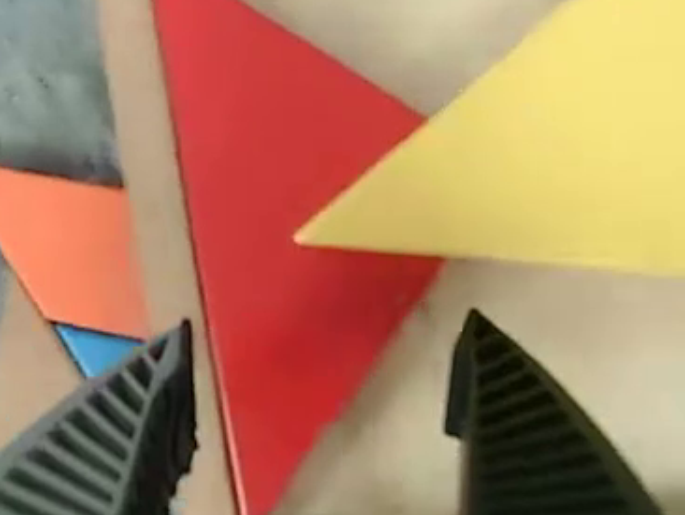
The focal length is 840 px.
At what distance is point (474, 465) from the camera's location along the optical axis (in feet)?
0.32

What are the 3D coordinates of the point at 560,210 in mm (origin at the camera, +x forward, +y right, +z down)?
(136, 34, -7)

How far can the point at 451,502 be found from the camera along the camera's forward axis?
0.15m

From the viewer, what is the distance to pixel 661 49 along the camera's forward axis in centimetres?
13.3

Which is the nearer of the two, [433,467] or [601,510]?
[601,510]

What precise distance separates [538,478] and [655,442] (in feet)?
0.19

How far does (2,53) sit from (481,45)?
9.1 cm

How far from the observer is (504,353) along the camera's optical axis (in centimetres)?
12.0

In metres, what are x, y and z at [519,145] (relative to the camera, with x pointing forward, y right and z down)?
(0.136, 0.028, -0.018)

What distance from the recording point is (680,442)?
14.3 centimetres

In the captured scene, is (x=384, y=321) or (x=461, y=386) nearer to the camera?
(x=461, y=386)

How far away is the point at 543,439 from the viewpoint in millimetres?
102

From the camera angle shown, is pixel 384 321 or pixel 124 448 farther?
pixel 384 321

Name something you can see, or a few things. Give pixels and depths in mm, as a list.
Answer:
- red triangle (274, 279): 145 mm

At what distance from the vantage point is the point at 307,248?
0.14 metres

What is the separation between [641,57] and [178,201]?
0.08 meters

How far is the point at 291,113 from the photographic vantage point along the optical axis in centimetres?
14.4

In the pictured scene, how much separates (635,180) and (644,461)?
4.7 centimetres
